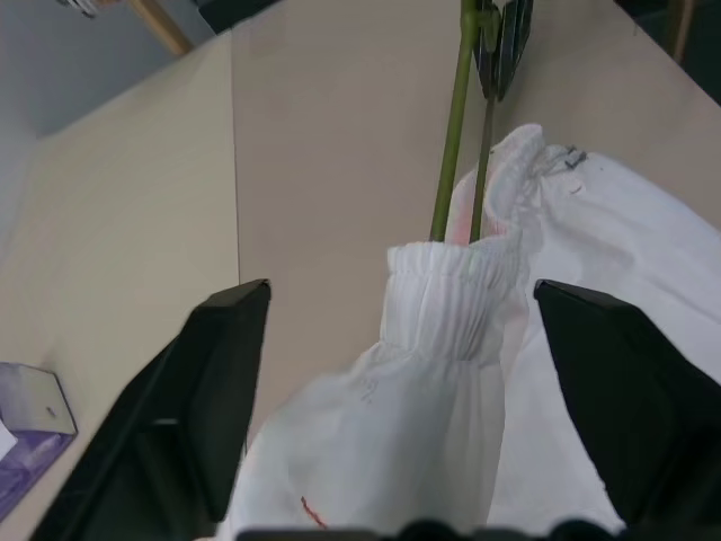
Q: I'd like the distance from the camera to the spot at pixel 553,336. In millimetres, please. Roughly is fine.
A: 98mm
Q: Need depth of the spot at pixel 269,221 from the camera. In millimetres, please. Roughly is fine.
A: 396mm
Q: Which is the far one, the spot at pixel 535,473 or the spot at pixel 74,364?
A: the spot at pixel 74,364
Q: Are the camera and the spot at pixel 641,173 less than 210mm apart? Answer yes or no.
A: no
